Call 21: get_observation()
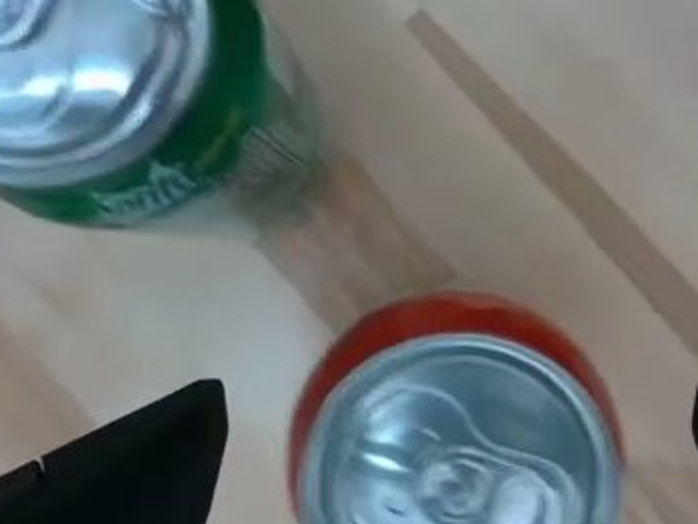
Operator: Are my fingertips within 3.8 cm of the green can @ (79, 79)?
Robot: No
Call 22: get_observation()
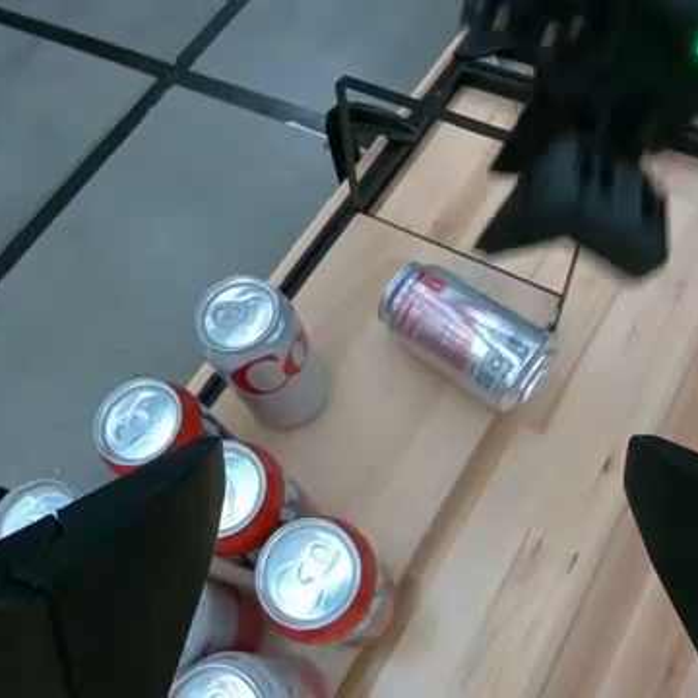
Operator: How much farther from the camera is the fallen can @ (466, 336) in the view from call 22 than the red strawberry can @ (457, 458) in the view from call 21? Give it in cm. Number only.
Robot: 33.1
